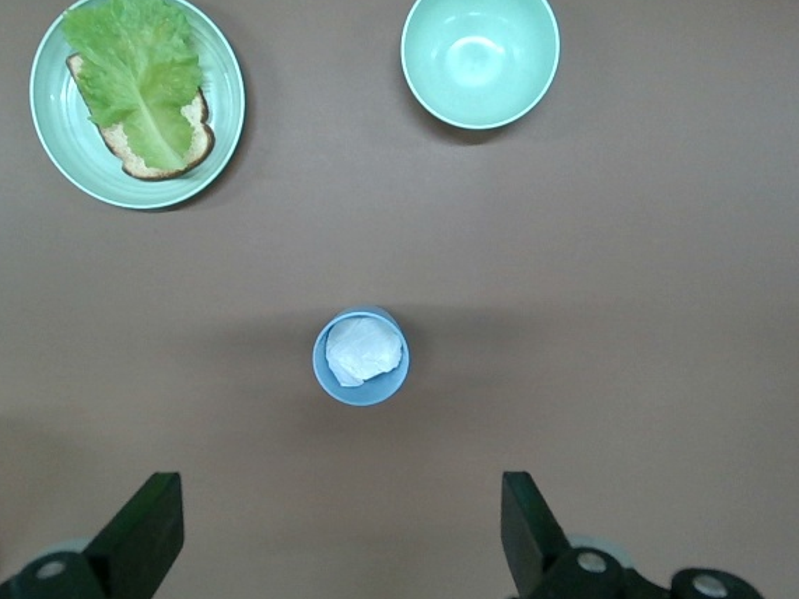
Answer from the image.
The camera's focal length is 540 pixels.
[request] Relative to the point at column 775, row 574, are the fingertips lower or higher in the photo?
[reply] higher
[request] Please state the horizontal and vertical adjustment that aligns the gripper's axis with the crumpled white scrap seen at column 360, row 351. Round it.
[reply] left: 1 cm; down: 3 cm
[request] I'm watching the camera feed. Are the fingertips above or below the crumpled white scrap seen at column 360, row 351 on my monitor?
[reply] below
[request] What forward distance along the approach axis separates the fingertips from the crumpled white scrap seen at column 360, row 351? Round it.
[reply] 32 cm
